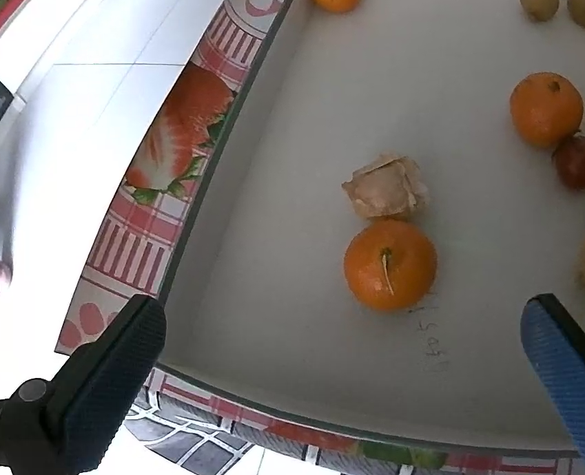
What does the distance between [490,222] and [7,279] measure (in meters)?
1.172

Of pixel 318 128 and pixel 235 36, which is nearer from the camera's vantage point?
pixel 318 128

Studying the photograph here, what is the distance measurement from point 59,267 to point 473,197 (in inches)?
40.07

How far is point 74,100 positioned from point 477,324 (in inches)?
53.22

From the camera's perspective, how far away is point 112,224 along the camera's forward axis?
0.193 m

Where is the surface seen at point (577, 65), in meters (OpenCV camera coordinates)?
(0.170, -0.099, 0.196)

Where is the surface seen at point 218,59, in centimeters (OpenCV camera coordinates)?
(-4.7, -10.5, 23.6)

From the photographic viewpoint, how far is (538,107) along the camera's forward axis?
6.43 inches

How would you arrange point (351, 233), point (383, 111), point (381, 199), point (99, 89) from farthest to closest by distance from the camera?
point (99, 89)
point (383, 111)
point (351, 233)
point (381, 199)

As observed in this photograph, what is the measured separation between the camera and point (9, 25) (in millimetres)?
1043

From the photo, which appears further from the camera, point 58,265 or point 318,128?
point 58,265

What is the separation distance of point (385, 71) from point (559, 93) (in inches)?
3.98

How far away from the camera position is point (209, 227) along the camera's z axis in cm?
19.2

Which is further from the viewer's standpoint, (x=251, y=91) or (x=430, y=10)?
(x=430, y=10)

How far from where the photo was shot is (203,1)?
1226 millimetres

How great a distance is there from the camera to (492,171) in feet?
0.611

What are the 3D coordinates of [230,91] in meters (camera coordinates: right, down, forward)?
(-0.038, -0.086, 0.240)

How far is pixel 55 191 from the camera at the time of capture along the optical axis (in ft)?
3.422

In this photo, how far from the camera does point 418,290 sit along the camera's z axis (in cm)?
15.4

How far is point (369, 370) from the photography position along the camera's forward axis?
0.168 m

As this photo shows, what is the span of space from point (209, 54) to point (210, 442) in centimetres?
27.1

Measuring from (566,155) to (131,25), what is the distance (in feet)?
4.821

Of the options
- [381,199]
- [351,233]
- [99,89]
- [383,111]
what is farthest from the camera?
[99,89]
